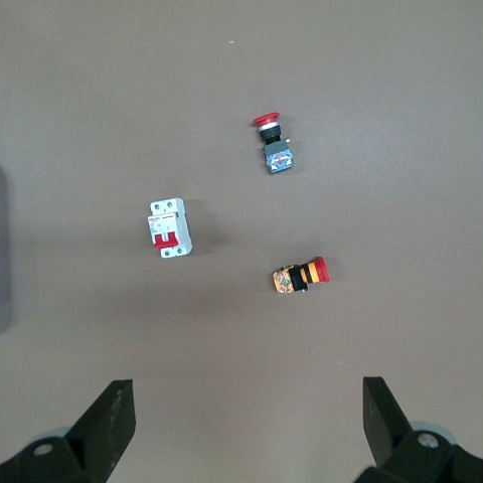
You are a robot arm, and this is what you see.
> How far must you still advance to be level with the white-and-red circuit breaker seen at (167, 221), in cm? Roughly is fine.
Around 35 cm.
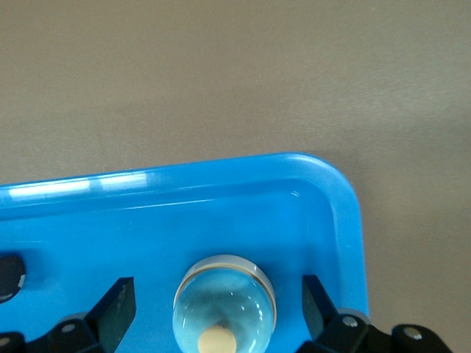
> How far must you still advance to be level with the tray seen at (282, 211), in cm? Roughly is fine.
Around 2 cm.
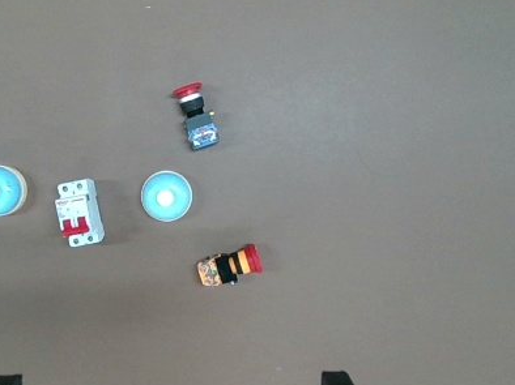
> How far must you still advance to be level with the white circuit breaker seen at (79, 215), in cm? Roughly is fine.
Around 42 cm.
